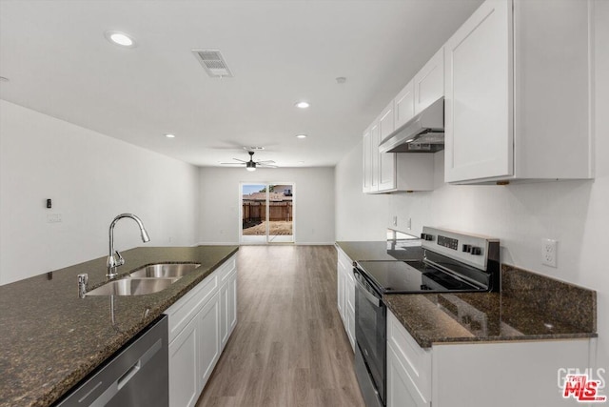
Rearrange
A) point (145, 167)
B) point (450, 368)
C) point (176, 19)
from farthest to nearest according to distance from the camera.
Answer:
1. point (145, 167)
2. point (176, 19)
3. point (450, 368)

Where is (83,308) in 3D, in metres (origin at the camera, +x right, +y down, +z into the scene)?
(-1.02, 0.48, 1.33)

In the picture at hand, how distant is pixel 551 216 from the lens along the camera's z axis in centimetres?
130

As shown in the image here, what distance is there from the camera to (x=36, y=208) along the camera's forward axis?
11.6 feet

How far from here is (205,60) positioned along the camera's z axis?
2.17m

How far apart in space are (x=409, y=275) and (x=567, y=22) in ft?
4.81

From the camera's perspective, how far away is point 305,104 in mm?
3148

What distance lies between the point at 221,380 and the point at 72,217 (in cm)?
340

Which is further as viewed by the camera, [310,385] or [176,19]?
[310,385]

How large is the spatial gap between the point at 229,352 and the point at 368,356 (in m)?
1.45

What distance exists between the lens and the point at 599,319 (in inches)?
42.8

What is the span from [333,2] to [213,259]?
2.04 metres

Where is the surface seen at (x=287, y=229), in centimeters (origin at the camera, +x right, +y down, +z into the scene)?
(-56, 86, 965)

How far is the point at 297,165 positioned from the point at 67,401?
7.97 metres

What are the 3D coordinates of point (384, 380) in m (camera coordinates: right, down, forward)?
(0.42, 0.92, 1.50)

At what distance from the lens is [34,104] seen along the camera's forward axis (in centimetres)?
324

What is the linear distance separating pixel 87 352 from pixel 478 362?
1.37m

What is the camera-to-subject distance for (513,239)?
1.51m

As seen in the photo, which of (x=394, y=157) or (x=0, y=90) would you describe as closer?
(x=394, y=157)

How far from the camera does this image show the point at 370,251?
2.93m

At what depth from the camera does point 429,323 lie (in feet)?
3.84

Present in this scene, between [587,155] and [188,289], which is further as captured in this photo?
[188,289]

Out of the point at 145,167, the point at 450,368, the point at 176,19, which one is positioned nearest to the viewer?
the point at 450,368
